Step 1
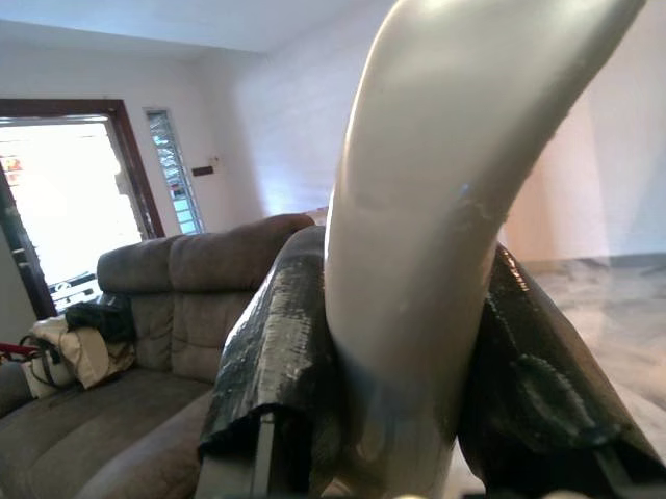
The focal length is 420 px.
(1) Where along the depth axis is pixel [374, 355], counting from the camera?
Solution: 5.7cm
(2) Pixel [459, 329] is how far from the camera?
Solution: 5.7cm
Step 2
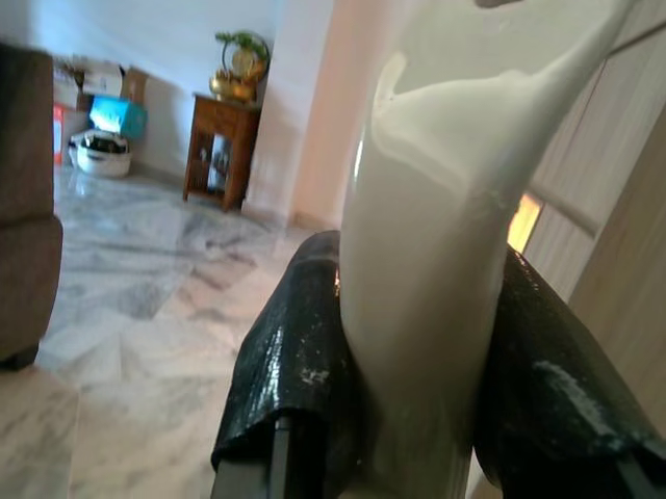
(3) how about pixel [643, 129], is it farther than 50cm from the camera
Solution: yes
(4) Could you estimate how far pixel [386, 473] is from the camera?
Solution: 6.4cm
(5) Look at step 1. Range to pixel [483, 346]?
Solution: 5.8cm
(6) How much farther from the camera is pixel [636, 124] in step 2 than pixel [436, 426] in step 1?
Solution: 74.2cm
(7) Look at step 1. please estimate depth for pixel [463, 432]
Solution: 6.2cm
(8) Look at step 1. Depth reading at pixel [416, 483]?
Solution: 6.9cm
